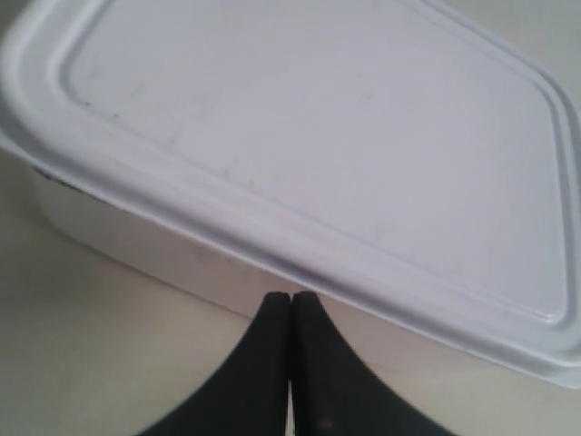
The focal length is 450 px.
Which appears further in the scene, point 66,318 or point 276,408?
point 66,318

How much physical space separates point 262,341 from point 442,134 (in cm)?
9.6

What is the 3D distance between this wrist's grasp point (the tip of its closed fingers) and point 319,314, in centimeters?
2.1

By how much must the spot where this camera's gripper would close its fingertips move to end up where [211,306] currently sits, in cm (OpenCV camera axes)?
(-2.7, 0.5, 3.8)

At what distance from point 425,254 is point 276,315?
46 millimetres

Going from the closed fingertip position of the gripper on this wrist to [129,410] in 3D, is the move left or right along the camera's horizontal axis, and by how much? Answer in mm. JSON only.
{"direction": "left", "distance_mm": 47}

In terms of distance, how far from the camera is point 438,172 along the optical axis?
14.0 centimetres

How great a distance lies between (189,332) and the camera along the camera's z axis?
0.15 meters

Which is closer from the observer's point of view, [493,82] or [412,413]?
[412,413]

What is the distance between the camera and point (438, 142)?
14.7 centimetres

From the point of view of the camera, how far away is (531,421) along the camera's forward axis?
0.18 meters

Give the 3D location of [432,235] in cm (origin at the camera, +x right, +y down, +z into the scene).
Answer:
(4.0, 0.9, 12.6)

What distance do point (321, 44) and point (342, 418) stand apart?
0.12m

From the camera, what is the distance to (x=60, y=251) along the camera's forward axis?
0.485 feet

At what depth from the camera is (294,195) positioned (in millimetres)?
115

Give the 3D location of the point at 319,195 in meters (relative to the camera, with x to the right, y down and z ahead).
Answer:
(0.008, -0.002, 0.118)

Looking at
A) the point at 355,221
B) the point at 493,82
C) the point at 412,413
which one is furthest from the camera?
the point at 493,82

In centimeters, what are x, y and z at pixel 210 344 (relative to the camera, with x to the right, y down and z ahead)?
(-2.7, 4.8, 15.2)

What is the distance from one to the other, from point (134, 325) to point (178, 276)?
20 millimetres

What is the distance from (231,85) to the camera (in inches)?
4.97

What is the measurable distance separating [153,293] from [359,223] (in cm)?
7.7

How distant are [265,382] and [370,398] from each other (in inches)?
0.68

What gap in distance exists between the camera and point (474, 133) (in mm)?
156

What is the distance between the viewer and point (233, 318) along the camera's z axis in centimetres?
15.9

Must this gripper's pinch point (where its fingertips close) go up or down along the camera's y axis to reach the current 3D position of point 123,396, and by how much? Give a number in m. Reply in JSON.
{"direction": "down", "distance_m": 0.027}

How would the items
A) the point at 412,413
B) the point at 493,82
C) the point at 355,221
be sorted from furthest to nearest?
the point at 493,82, the point at 355,221, the point at 412,413

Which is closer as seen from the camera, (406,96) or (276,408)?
(276,408)
